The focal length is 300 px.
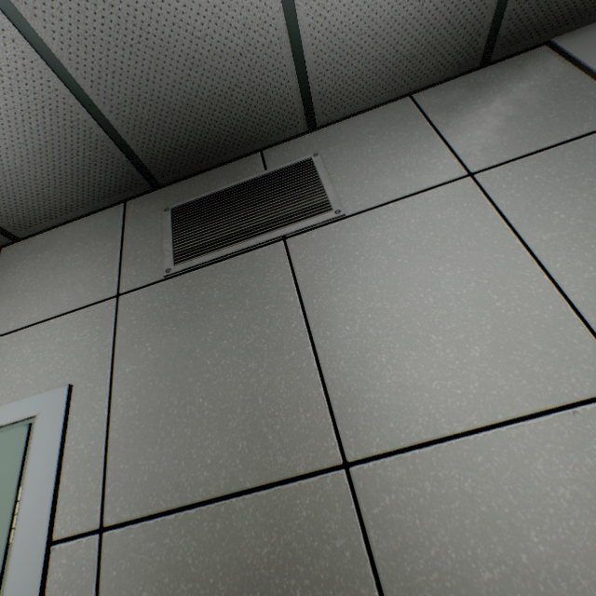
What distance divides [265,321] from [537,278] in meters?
1.07

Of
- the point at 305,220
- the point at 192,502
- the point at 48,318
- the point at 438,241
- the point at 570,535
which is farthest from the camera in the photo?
the point at 48,318

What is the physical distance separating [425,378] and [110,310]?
1500 mm

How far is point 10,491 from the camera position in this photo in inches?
47.4

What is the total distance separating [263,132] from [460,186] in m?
1.09

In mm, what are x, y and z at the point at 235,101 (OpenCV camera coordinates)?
(-321, -1002, 1523)

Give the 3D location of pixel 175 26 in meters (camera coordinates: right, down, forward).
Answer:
(-0.50, -1.12, 1.23)

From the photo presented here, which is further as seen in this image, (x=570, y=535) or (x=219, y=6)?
(x=219, y=6)

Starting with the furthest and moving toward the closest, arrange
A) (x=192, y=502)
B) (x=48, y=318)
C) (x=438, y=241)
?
1. (x=48, y=318)
2. (x=438, y=241)
3. (x=192, y=502)

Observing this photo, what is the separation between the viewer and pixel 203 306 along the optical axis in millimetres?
1401

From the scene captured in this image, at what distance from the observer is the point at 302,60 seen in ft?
4.75

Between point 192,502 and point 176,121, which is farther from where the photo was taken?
point 176,121

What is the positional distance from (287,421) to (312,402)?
0.11 metres

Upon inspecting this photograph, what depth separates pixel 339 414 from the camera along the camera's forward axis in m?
1.06

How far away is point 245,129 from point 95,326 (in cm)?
131

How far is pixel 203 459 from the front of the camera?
3.62 ft

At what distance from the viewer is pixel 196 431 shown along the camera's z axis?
115cm

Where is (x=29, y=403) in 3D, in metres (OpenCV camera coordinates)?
(-1.22, 0.48, 1.36)

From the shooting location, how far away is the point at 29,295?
171cm

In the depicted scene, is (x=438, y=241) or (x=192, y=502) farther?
(x=438, y=241)

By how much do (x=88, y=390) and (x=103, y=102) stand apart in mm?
1334

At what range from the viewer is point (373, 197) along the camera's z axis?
57.3 inches

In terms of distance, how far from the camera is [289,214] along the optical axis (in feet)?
4.97
